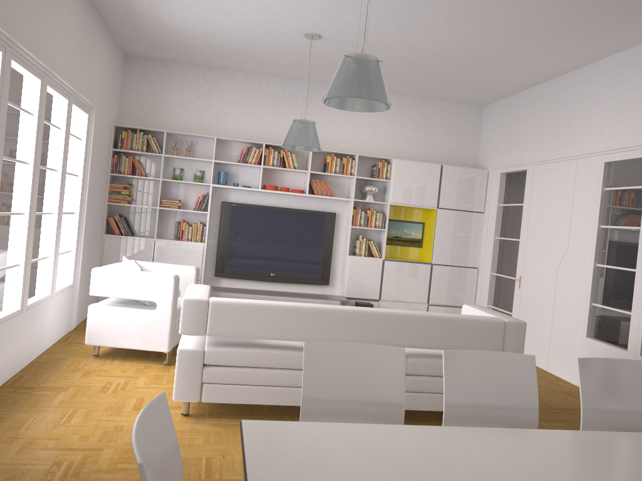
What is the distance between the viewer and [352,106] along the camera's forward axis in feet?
12.6

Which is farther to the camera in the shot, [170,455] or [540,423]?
[540,423]

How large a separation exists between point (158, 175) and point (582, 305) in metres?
5.59

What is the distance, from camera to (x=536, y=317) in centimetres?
673

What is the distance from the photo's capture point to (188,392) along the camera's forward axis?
3.87 metres

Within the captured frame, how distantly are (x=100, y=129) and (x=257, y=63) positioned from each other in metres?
2.23

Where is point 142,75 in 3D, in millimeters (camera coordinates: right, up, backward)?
(-2497, 2142, -7753)

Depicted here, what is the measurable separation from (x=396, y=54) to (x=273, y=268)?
3396 millimetres

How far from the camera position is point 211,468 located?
10.5 ft

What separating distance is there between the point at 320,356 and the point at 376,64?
6.44 feet

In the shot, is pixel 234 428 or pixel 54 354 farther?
pixel 54 354

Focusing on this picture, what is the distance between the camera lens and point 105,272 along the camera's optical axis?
5.10m

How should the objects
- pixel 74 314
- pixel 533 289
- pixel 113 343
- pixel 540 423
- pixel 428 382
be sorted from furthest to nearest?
pixel 533 289 → pixel 74 314 → pixel 113 343 → pixel 540 423 → pixel 428 382

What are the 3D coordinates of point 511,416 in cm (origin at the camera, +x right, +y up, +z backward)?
(89, -88, -261)

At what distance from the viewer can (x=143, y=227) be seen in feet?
25.4

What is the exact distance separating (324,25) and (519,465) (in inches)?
193

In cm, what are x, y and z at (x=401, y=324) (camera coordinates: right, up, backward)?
(60, -71, -413)

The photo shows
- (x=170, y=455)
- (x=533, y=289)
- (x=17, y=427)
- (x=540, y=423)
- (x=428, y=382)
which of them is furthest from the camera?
(x=533, y=289)

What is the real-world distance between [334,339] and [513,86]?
16.2 feet

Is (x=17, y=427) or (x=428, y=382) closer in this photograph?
(x=17, y=427)

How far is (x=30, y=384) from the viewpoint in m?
4.28

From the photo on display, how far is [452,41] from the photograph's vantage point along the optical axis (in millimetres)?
5880

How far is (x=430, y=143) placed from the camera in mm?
8528
